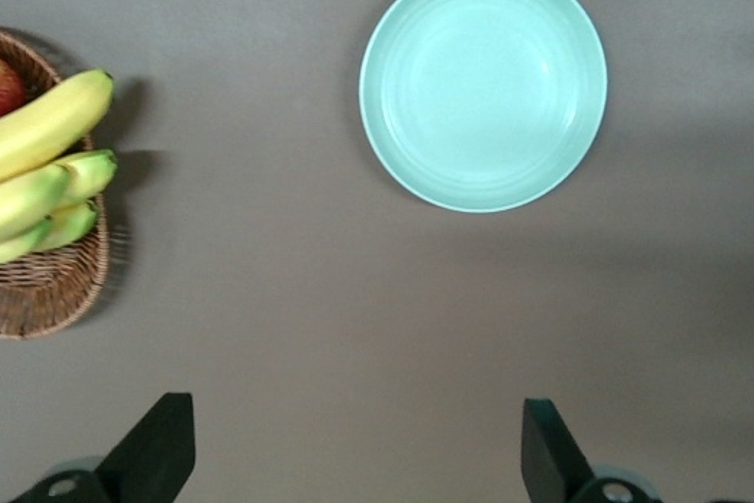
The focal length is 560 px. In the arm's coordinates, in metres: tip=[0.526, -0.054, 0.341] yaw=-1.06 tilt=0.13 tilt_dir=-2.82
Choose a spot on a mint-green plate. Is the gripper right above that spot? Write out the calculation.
Mint-green plate: at (483, 87)
Going straight down, the gripper lands at: (392, 203)
Offset right in the picture: about 0.078 m
Offset up in the picture: about 0.101 m
Picture right, in the arm's axes = (cos(yaw), sin(yaw)) = (cos(-1.06), sin(-1.06)) = (0.489, -0.872)
Picture up, in the arm's axes = (-sin(yaw), cos(yaw)) = (0.872, 0.489)
Move = offset right * picture right + offset up * picture up = 0.078 * (0.489, -0.872) + 0.101 * (0.872, 0.489) = (0.126, -0.019) m
Goal = tip + move = (0.526, -0.054) + (0.126, -0.019) = (0.652, -0.073) m
Length of the move = sqrt(0.126^2 + (-0.019)^2) = 0.127 m
Lined up (within 0.02 m)? 0.127 >= 0.02, so no
